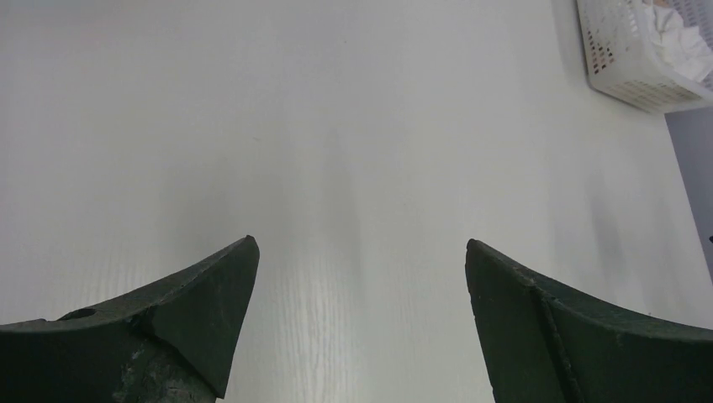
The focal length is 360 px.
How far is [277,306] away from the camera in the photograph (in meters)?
0.292

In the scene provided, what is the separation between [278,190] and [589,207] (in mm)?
436

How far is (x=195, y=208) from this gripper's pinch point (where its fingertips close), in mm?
186

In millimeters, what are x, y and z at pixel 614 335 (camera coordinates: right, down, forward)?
(44, 23, 62)

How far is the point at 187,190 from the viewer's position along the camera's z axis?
0.283m

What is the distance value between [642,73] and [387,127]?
1.328ft

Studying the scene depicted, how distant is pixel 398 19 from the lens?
42.6 centimetres

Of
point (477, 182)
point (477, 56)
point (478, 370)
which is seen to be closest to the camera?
point (478, 370)

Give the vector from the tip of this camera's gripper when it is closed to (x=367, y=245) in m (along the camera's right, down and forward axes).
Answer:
(0.005, 0.021, 0.190)

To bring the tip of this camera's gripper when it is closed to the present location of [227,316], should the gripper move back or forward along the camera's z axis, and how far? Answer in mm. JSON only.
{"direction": "back", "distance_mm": 34}

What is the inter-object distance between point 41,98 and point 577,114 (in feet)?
2.059

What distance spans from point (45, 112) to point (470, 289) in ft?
1.004

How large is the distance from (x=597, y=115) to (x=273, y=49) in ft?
1.669

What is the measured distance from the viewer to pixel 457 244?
0.387 metres

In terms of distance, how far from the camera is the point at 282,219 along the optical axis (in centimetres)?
31.0

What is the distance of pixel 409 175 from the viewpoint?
380 millimetres

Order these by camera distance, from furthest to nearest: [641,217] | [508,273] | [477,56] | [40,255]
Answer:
1. [641,217]
2. [477,56]
3. [40,255]
4. [508,273]

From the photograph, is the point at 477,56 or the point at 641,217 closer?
the point at 477,56

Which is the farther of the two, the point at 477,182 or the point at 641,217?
the point at 641,217

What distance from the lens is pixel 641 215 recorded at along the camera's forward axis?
0.562m

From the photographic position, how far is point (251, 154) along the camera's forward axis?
31.2 centimetres

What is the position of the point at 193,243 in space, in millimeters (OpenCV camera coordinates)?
(-129, 29, 276)

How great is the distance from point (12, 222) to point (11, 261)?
2.6 centimetres

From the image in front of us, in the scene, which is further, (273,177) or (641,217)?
(641,217)

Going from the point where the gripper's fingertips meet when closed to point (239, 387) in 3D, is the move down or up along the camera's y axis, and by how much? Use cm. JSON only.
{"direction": "down", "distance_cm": 11.7}

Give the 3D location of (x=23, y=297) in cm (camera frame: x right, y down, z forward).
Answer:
(-21.4, 5.9, 22.7)

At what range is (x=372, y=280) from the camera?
1.098 feet
